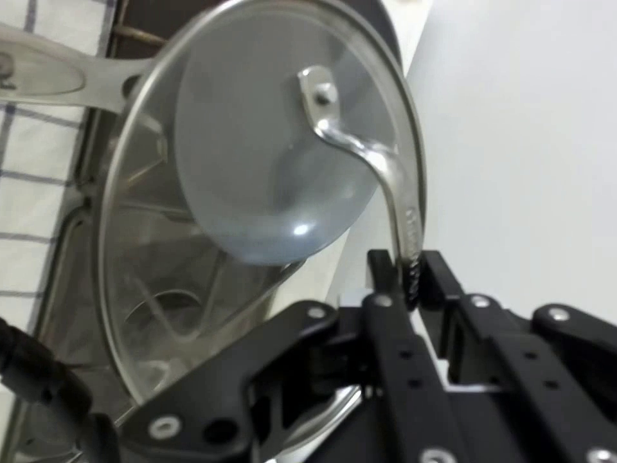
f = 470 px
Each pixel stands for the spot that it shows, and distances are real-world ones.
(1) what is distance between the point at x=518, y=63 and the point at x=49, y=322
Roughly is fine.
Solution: 476 mm.
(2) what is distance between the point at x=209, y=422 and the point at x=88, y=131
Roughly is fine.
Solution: 266 mm.
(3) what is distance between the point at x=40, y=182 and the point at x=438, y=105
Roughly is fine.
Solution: 391 mm.
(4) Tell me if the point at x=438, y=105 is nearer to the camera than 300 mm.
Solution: No.
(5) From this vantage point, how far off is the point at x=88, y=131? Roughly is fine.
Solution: 301 mm.
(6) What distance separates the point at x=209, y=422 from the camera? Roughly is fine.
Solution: 85 mm.
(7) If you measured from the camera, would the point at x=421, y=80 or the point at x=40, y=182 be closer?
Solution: The point at x=40, y=182.
